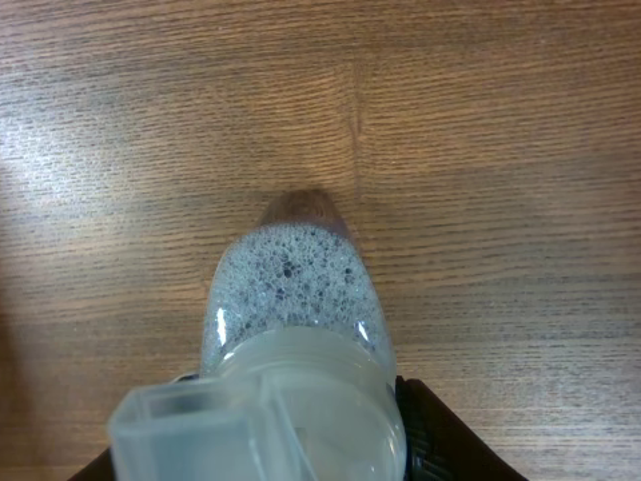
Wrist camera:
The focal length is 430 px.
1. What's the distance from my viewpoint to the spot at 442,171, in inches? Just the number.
7.5
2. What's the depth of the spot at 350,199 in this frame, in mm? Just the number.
195
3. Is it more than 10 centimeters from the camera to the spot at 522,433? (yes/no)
yes
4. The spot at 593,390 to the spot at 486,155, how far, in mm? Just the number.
123
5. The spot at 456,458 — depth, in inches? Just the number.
2.4
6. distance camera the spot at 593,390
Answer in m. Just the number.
0.206
